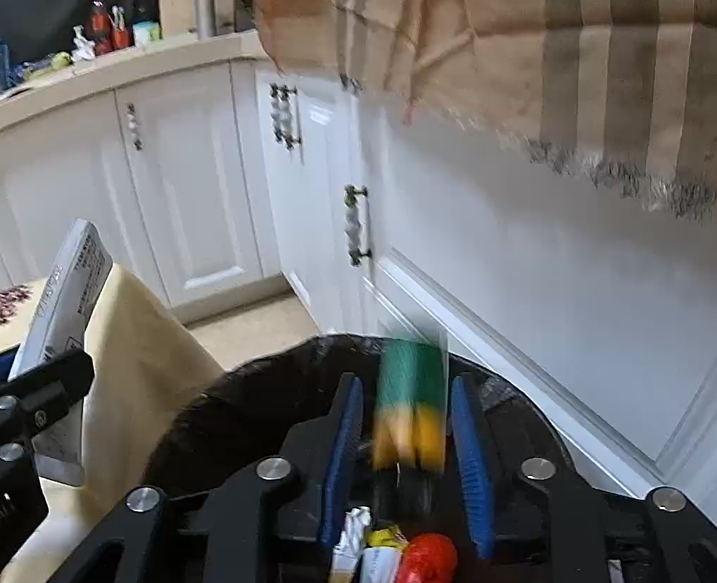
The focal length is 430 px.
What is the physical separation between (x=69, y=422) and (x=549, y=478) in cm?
16.1

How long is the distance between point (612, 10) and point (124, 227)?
3.735ft

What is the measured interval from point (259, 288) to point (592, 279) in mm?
1138

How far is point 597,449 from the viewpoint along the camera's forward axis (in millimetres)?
303

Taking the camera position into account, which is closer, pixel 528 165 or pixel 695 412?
pixel 695 412

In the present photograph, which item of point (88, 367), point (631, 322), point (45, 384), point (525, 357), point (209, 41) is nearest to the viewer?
point (45, 384)

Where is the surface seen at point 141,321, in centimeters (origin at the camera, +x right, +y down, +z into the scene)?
(-17.4, 2.4, 31.4)

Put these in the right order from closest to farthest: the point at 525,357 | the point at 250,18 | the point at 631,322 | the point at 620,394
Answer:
the point at 631,322 < the point at 620,394 < the point at 525,357 < the point at 250,18

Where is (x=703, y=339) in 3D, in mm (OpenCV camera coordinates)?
(200, 30, 194)

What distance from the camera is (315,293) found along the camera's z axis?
986mm

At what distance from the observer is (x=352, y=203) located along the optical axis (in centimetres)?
56.1

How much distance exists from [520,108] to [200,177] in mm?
992

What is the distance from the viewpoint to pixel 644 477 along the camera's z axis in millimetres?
261

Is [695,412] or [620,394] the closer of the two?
[695,412]

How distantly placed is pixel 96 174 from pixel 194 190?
0.893 feet

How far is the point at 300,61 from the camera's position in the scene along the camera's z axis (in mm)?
437

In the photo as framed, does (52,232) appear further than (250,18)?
No

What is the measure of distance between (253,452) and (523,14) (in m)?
0.356

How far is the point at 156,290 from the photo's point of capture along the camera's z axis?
3.762ft

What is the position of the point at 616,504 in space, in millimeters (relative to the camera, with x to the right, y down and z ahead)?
(51, 44, 69)

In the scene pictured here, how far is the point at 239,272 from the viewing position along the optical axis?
124.9cm

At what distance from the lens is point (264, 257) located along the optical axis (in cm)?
125.5

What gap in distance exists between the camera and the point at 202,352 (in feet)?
1.337
